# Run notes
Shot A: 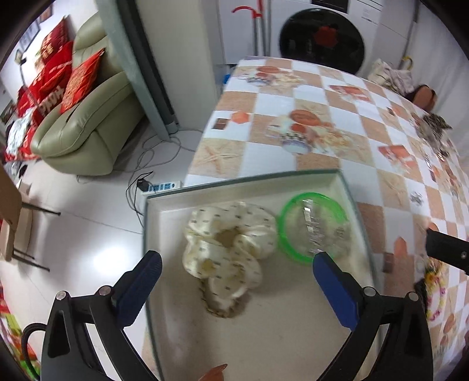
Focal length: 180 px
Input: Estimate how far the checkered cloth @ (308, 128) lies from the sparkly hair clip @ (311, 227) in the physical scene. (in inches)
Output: 6.1 inches.
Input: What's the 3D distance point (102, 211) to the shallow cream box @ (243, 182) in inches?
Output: 41.1 inches.
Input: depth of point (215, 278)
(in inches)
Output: 4.7 inches.
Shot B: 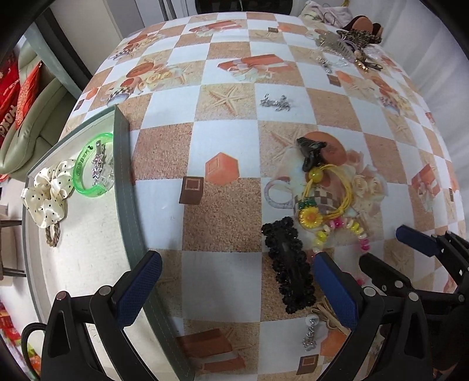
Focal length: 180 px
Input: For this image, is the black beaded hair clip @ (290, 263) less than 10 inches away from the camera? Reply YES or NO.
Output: YES.
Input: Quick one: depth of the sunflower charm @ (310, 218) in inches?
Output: 5.6 inches.
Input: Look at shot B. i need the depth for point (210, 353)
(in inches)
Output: 4.7 inches.
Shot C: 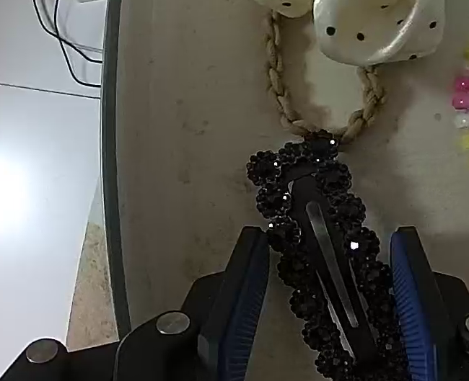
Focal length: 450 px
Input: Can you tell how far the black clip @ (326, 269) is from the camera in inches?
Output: 4.7 inches.
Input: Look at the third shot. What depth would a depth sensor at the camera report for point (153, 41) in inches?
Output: 6.1 inches.
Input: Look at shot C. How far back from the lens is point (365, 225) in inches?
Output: 5.3 inches.
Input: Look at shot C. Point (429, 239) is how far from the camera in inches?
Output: 5.1 inches.
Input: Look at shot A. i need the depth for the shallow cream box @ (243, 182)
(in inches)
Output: 7.0 inches.
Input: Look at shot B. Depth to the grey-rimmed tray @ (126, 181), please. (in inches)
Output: 5.7 inches.
